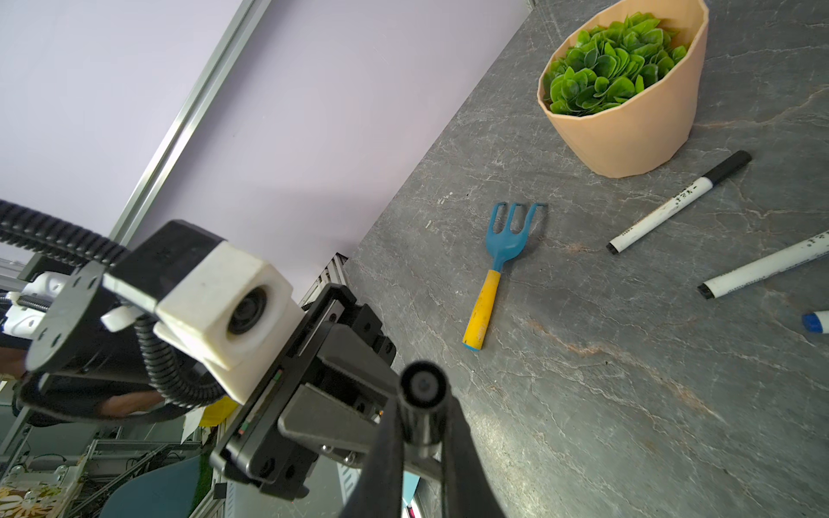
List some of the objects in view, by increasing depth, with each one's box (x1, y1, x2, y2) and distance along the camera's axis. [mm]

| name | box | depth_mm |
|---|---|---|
| potted green succulent | [537, 0, 709, 178] | 270 |
| white marker pen | [607, 150, 751, 254] | 271 |
| blue yellow garden fork | [463, 202, 546, 351] | 396 |
| blue chair | [100, 456, 199, 518] | 1358 |

